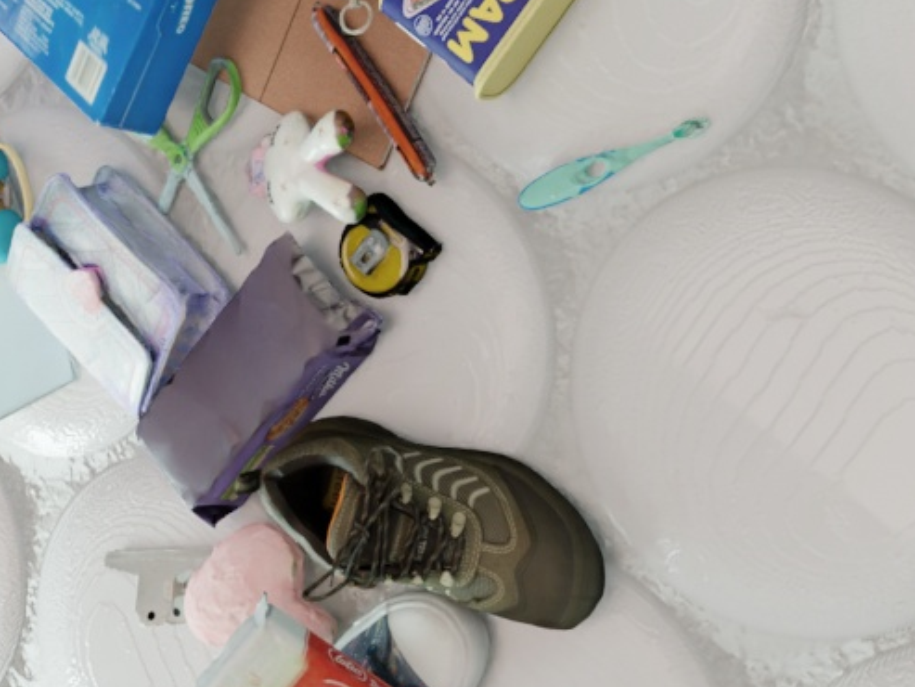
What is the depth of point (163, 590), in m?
1.212
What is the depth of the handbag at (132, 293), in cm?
123.6
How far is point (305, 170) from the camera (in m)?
1.133
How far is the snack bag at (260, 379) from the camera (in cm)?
117.5
